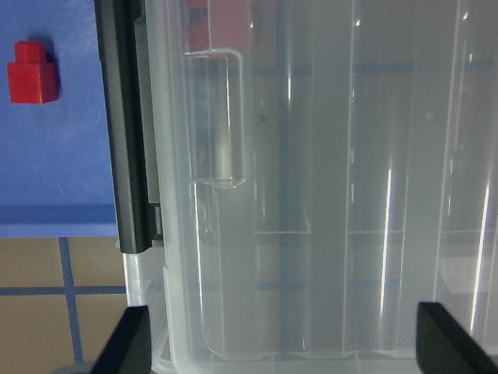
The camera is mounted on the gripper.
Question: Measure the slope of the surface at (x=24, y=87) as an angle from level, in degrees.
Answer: 4°

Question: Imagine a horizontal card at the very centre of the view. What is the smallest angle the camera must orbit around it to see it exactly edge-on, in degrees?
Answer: 71°

